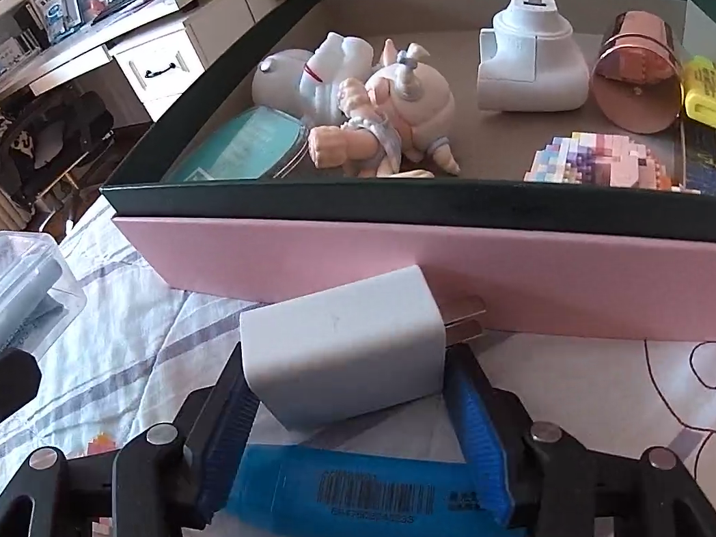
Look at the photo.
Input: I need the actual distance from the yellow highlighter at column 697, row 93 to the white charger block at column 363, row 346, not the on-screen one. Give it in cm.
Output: 16.8 cm
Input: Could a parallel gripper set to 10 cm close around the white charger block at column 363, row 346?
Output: yes
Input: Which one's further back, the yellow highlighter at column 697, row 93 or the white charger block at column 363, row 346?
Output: the yellow highlighter
